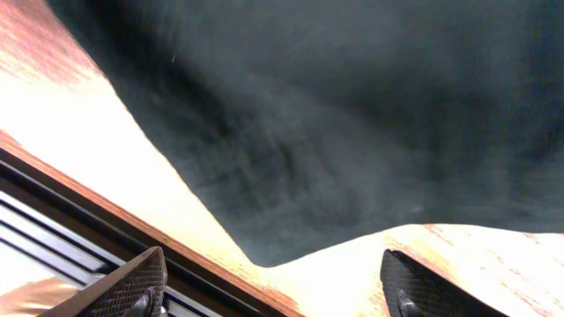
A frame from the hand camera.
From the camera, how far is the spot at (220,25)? 9.2 centimetres, roughly.
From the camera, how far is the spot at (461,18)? 7.7 centimetres, roughly.
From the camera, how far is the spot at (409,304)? 7.9 centimetres, roughly.
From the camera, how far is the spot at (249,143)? 11.3 centimetres, roughly.
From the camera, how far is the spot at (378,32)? 8.3 centimetres, roughly.
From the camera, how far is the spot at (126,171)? 13.6 centimetres, roughly.
